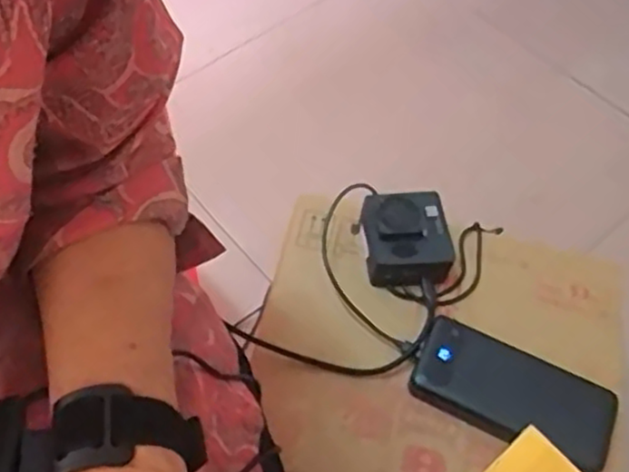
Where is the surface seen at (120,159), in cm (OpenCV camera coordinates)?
(-9.5, -3.8, 33.0)

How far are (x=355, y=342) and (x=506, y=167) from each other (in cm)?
94.4

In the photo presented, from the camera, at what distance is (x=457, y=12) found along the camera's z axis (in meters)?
1.425

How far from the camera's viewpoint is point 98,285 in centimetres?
30.4

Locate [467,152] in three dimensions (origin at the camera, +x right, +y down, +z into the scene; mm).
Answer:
(330, -186, 1551)

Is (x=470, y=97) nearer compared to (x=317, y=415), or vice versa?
(x=317, y=415)

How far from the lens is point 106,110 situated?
0.967ft

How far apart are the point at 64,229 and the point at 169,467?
0.125 m

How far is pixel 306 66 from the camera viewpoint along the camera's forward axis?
1.815 meters

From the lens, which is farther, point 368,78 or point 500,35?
point 368,78

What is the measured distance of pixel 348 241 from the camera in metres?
0.693

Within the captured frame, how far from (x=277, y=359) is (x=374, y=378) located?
8.5 centimetres

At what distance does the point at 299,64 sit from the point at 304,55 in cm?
2.8

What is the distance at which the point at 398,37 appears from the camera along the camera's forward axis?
1.604 m

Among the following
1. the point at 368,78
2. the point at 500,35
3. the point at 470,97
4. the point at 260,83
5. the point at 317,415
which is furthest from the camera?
the point at 260,83

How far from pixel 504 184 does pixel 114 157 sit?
1288 millimetres

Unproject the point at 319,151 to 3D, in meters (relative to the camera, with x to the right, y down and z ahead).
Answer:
(0.012, -0.229, 1.852)

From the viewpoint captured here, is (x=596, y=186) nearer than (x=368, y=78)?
Yes

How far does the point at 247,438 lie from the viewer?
461 mm

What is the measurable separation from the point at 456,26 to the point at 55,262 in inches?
50.12

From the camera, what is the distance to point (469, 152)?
5.077ft

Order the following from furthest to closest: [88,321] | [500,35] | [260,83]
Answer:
[260,83], [500,35], [88,321]

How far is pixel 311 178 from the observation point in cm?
187.6
